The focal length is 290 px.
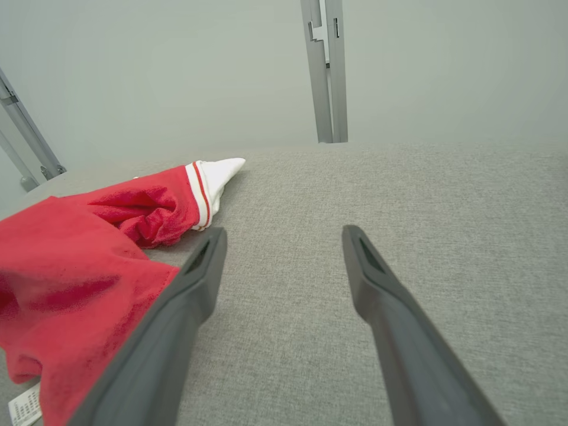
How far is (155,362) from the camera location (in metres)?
0.060

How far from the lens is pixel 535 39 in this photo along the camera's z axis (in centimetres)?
51.2

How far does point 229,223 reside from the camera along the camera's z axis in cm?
28.6

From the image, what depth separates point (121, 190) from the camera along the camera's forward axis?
261mm

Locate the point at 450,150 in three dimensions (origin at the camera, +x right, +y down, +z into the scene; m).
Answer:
(0.194, -0.073, 0.345)

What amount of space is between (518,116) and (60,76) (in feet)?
3.846

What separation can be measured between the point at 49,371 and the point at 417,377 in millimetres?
189

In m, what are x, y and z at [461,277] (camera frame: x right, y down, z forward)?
(0.117, 0.043, 0.195)

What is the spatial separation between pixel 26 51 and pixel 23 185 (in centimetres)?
43.5

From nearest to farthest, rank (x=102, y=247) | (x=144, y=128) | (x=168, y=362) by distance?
(x=168, y=362) < (x=102, y=247) < (x=144, y=128)

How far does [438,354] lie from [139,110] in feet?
3.070

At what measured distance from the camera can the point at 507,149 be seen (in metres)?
0.329

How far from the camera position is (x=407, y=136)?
2.204 ft

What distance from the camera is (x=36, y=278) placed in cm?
18.0

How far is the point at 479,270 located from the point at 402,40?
0.533m

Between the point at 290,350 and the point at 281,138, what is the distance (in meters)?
0.648

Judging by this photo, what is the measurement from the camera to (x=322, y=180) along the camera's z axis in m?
0.325

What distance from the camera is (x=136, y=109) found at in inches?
32.23

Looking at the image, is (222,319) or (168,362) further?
(222,319)

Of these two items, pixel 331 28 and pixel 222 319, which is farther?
pixel 331 28

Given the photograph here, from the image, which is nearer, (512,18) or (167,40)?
(512,18)

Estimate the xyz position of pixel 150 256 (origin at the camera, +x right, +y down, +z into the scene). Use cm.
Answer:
(-12.2, 4.0, 26.3)

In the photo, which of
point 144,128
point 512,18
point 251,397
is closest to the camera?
point 251,397
